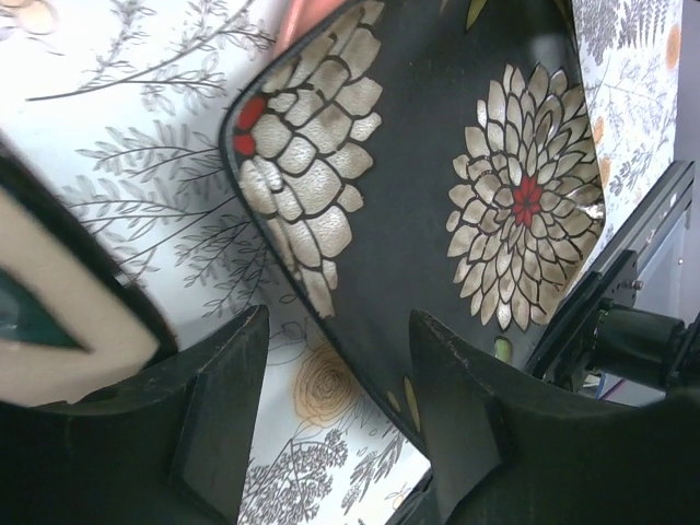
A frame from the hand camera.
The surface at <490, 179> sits 8 in from the camera.
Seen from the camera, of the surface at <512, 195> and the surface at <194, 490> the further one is the surface at <512, 195>.
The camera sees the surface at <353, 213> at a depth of 6 in.
